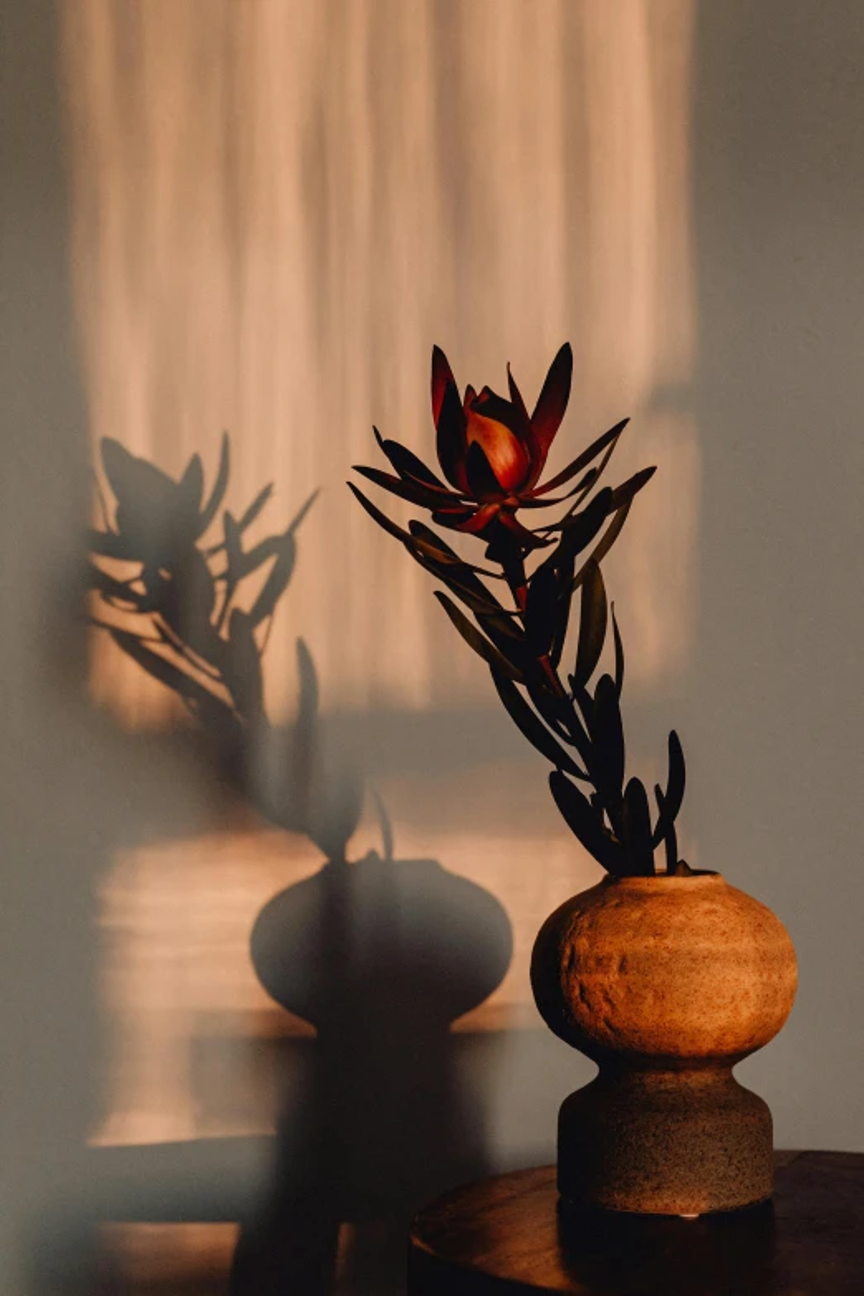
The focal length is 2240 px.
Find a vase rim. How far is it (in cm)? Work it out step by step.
Location: (667, 879)
Endpoints: (604, 881), (722, 878)
Size in pixels = √((722 - 604)² + (881 - 878)²) = 118 px
Physical size ≈ 5.5 cm
Depth = focal length · physical size / size in pixels = 2240 · 5.5 / 118 = 104.4 cm
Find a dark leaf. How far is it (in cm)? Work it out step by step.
Location: (591, 624)
Endpoints: (583, 684), (596, 565)
Size in pixels = √((596 - 583)² + (684 - 565)²) = 120 px
Physical size ≈ 5.8 cm
Depth = focal length · physical size / size in pixels = 2240 · 5.8 / 120 = 108.3 cm
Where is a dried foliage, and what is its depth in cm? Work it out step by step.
Location: (538, 593)
Endpoints: (439, 350), (638, 871)
Size in pixels = √((638 - 439)² + (871 - 350)²) = 558 px
Physical size ≈ 26.6 cm
Depth = focal length · physical size / size in pixels = 2240 · 26.6 / 558 = 106.8 cm
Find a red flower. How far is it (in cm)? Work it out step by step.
Location: (485, 452)
Endpoints: (399, 495), (565, 409)
Size in pixels = √((565 - 399)² + (495 - 409)²) = 187 px
Physical size ≈ 8.7 cm
Depth = focal length · physical size / size in pixels = 2240 · 8.7 / 187 = 104.2 cm
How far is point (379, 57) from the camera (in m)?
1.31
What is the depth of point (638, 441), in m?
1.30
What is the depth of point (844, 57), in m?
1.32
